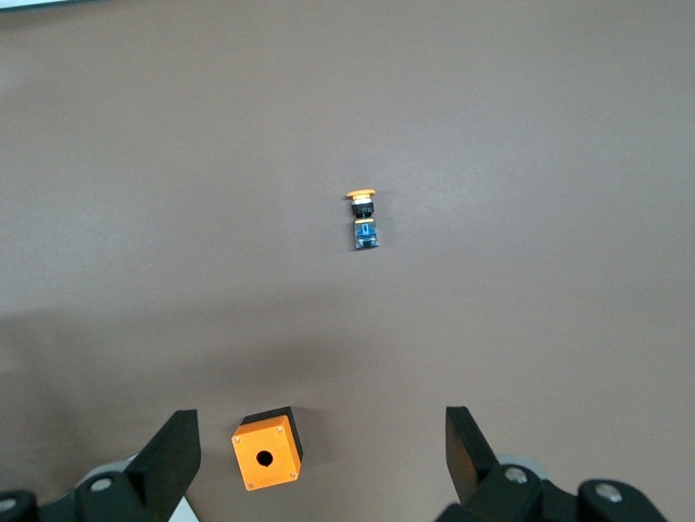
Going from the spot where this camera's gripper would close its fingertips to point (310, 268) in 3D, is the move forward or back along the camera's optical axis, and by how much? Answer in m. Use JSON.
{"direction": "forward", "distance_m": 0.431}

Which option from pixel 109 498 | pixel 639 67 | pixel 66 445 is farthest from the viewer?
pixel 66 445

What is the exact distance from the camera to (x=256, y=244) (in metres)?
0.594

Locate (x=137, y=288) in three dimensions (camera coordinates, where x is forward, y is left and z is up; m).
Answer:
(0.602, 0.306, -0.037)

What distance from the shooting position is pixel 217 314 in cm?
60.3

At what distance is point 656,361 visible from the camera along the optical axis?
59.4 cm

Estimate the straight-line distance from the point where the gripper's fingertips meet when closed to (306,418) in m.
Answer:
0.480

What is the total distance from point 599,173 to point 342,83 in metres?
0.376

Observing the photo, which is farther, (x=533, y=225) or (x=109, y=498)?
(x=533, y=225)

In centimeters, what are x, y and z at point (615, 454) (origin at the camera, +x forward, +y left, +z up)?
(60.6, -38.6, -27.8)

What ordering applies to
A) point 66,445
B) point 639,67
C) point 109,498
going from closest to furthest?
1. point 109,498
2. point 639,67
3. point 66,445

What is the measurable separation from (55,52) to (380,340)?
23.90 inches

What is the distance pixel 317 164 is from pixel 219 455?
447 millimetres

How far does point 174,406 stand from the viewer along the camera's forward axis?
614 millimetres

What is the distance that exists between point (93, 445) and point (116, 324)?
0.188 metres

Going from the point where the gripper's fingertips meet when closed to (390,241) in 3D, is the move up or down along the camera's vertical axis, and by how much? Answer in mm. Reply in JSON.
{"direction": "up", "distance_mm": 89}

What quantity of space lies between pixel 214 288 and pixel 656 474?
27.35 inches

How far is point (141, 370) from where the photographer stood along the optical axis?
0.611 meters

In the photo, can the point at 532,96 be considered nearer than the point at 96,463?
Yes

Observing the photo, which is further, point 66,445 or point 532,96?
point 66,445

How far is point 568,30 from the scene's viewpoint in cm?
56.3

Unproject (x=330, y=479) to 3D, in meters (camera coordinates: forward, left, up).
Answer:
(0.618, 0.029, -0.319)

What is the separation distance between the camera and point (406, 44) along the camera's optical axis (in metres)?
0.569

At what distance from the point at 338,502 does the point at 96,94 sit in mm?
684

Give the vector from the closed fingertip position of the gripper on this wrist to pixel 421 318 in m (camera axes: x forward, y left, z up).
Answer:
(0.433, -0.113, -0.019)

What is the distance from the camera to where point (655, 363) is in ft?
1.949

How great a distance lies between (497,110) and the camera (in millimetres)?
573
